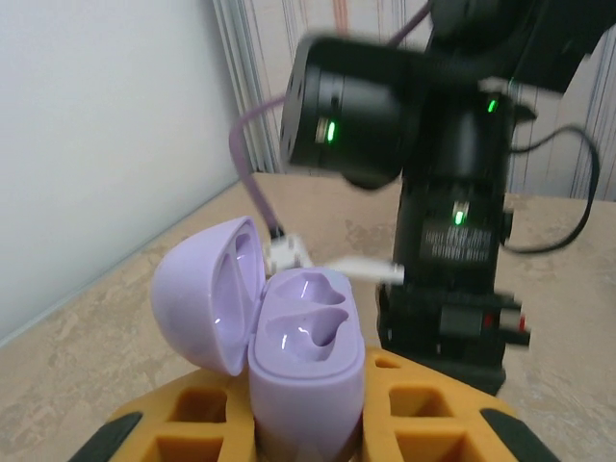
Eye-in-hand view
(1) Does the gap between the lens and the spot at [598, 350] exceed 630 mm?
Solution: no
(2) Which is nearer in depth, the spot at [563, 214] or the glossy lilac pebble-shaped charging case at pixel [306, 337]?
Solution: the glossy lilac pebble-shaped charging case at pixel [306, 337]
